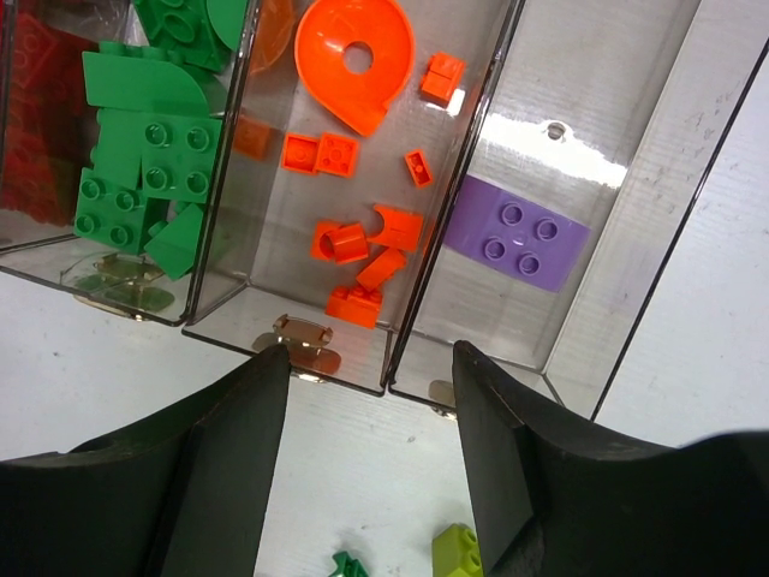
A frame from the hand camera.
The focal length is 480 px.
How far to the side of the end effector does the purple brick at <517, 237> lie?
6.0 centimeters to the right.
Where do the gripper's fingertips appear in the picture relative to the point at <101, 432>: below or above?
Above.
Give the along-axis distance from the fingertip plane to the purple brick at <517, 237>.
About 6.4 centimeters.
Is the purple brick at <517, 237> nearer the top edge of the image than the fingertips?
Yes.
